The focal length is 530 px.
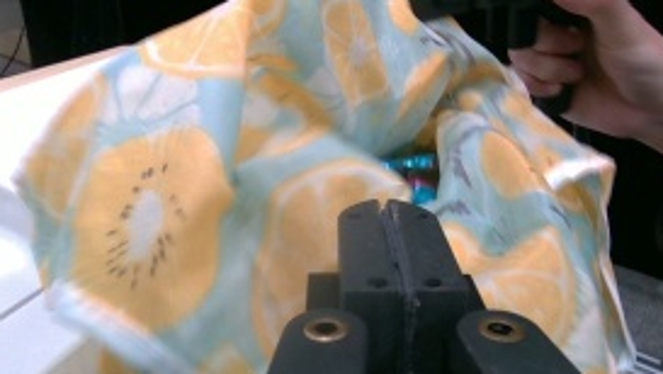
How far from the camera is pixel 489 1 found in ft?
0.959

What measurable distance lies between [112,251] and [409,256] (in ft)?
0.216

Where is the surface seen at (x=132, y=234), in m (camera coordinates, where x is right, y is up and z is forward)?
(-0.044, -0.010, 0.115)

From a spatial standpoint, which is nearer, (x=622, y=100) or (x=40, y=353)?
(x=40, y=353)

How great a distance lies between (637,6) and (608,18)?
951 mm

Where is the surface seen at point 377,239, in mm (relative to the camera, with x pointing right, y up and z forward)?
(8, -9, 94)

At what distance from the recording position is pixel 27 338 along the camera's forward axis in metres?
0.277

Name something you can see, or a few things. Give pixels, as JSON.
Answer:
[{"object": "fabric", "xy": [183, 163]}]

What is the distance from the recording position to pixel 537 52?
333 millimetres

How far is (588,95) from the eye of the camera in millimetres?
349

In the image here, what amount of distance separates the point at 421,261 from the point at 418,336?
1.3cm

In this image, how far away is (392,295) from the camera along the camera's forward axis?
0.079 meters

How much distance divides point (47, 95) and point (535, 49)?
1.437 feet

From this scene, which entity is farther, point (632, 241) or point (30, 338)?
point (632, 241)

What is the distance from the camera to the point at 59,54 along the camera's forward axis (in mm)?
1481

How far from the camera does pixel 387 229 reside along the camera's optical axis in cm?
9.8

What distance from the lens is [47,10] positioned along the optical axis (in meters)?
1.393

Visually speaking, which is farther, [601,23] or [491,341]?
[601,23]
